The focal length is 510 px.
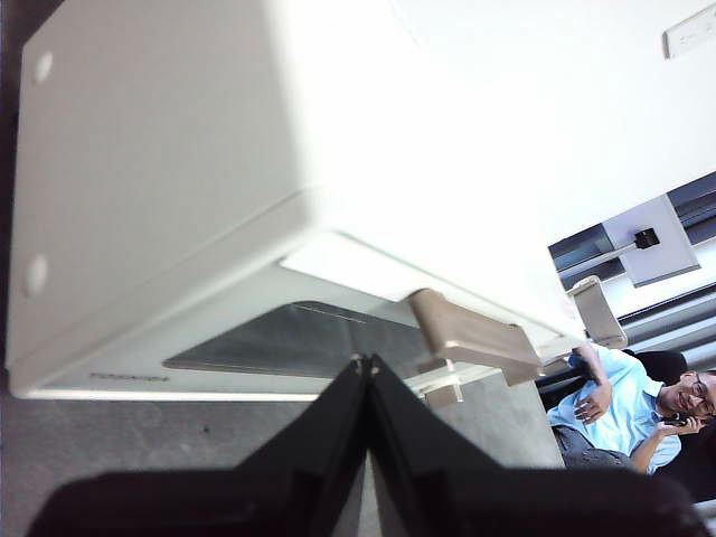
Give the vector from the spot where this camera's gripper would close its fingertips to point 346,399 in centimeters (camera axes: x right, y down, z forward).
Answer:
(-0.5, -0.3, -2.1)

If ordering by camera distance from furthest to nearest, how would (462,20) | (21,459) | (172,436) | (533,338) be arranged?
(462,20)
(533,338)
(172,436)
(21,459)

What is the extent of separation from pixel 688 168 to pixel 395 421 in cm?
158.4

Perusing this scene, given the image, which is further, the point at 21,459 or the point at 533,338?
the point at 533,338

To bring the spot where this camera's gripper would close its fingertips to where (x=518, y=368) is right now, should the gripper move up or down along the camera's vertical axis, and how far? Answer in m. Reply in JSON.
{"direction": "down", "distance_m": 0.026}

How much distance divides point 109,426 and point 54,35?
0.212 metres

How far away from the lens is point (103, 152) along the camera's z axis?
0.210m

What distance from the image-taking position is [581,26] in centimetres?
81.2

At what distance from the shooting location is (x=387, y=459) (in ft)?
0.302

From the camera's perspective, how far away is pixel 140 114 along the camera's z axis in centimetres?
20.1

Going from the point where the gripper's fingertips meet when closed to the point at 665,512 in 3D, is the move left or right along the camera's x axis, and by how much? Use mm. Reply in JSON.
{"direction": "right", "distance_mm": 29}

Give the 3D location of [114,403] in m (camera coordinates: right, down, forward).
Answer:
(-0.140, 0.075, 0.284)

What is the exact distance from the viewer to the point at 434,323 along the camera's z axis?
0.206 meters

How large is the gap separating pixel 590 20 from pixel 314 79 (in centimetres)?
81.2

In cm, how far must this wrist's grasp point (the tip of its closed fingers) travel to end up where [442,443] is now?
4.0

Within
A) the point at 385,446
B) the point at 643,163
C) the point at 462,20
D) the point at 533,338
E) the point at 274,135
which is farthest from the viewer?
the point at 643,163

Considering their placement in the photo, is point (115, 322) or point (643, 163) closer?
point (115, 322)

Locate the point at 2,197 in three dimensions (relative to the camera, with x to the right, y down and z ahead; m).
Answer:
(-0.194, -0.038, 0.271)

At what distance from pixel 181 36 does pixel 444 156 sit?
0.469 feet

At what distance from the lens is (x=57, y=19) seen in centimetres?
27.5

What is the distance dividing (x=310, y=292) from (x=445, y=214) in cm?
7.7

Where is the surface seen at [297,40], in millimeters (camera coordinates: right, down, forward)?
(-23, -76, 169)

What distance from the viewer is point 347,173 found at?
0.157 m

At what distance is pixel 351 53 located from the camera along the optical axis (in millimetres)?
211

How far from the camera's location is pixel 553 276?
1.349 feet

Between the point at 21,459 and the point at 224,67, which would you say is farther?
the point at 21,459
